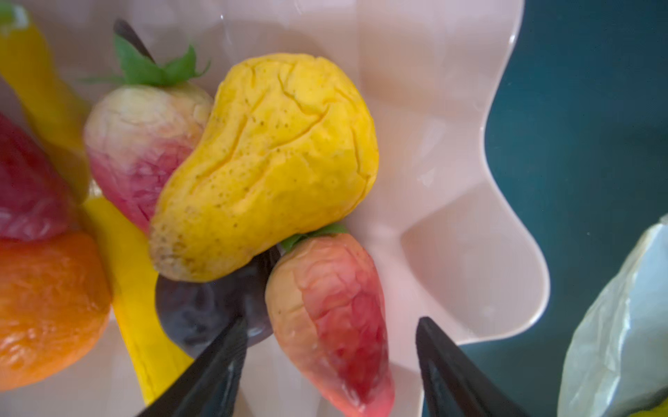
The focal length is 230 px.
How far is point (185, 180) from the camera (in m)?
0.067
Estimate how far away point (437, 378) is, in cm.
7.5
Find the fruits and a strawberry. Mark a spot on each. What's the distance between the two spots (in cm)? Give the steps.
Fruits: pixel (267, 162), depth ~ 6.7 cm
Strawberry: pixel (325, 288), depth ~ 8.2 cm
Gap in the image plane ~ 4.2 cm
Depth gap = 8.2 - 6.7 = 1.5 cm
Total distance = sqrt(gap in the image plane**2 + depth gap**2) = sqrt(4.2**2 + 1.5**2) = 4.5 cm
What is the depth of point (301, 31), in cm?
8.3
